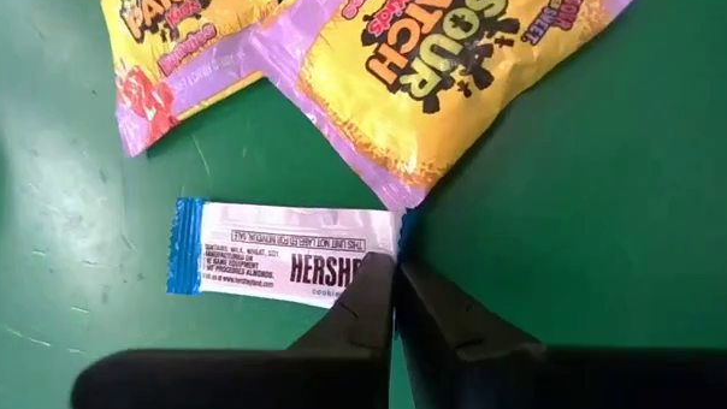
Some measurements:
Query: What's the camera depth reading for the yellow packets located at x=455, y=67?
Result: About 0.100 meters.
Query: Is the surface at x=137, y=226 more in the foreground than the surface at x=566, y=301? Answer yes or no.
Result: No.
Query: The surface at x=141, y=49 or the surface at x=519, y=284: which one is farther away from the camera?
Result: The surface at x=141, y=49.
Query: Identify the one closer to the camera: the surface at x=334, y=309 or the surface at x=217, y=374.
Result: The surface at x=217, y=374.
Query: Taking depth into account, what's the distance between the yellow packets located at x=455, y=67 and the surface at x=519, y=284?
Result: About 0.058 meters.
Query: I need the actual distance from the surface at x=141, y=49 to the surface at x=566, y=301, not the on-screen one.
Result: About 0.156 meters.
